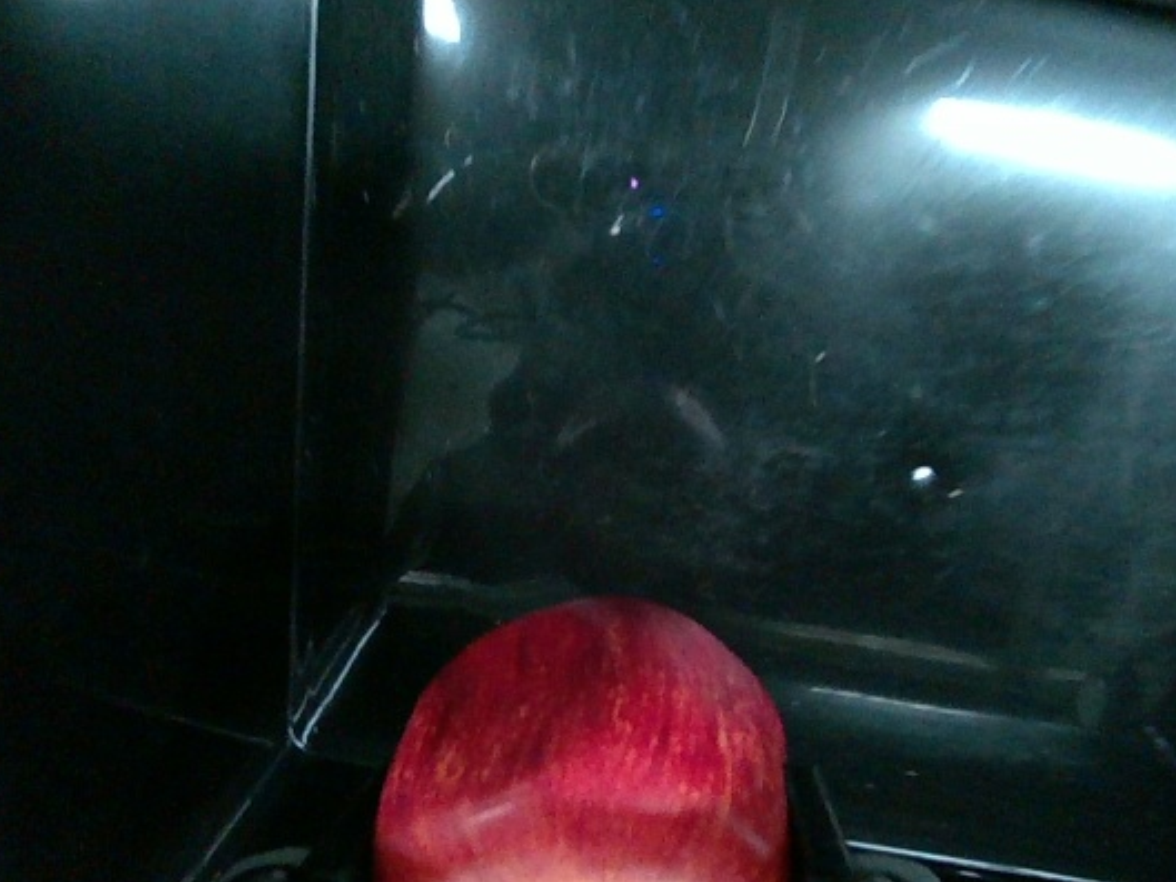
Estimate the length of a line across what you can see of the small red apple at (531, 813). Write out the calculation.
True size: about 6.1 cm
Edges: (379, 813), (788, 813)
Apparent size = 788 - 379 = 409 px
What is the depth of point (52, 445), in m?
0.127
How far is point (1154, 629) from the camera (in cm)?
22.0
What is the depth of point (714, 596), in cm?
22.2
